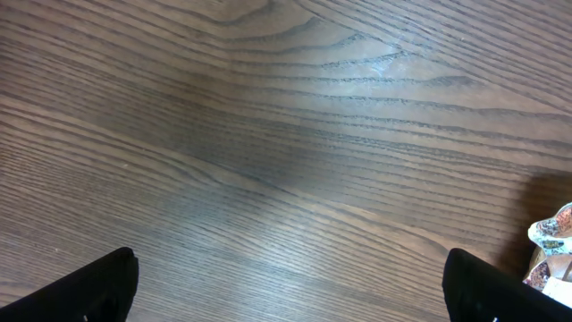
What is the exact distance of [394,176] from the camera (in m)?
0.224

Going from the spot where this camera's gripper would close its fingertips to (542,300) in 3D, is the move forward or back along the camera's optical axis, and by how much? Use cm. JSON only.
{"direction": "back", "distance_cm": 3.3}

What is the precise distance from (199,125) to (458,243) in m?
0.230

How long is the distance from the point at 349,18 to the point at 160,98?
14.3 cm

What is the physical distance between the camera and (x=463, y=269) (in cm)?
8.2

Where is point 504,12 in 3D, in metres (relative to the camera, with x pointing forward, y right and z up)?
(0.191, 0.144, 0.099)

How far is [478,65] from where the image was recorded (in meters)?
0.200

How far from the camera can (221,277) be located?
252 millimetres

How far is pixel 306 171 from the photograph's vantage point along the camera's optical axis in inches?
8.78

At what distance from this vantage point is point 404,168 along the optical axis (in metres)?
0.222

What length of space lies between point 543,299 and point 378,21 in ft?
0.587

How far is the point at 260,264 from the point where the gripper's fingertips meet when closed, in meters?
0.163

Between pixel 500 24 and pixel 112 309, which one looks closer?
pixel 112 309

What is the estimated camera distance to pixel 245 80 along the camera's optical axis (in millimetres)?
204

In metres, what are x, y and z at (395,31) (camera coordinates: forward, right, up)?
(0.194, 0.073, 0.087)

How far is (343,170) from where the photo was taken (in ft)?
0.730

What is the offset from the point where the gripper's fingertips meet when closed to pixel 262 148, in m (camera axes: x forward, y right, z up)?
(0.122, -0.017, 0.044)

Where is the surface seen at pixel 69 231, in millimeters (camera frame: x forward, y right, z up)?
(239, -181, -58)

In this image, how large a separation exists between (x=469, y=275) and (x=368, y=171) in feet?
0.480

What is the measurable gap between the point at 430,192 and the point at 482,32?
0.387 ft

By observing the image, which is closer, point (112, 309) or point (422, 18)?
point (112, 309)

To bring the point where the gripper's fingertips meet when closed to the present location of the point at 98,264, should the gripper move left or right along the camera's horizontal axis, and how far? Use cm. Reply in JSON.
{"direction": "left", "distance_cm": 5.0}

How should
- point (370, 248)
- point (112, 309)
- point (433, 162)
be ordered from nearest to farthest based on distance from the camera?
point (112, 309)
point (433, 162)
point (370, 248)

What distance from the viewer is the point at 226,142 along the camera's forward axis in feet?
0.711

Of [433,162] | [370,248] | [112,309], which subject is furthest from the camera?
[370,248]

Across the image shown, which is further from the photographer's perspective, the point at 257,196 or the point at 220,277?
the point at 220,277

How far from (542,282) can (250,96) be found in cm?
25.9
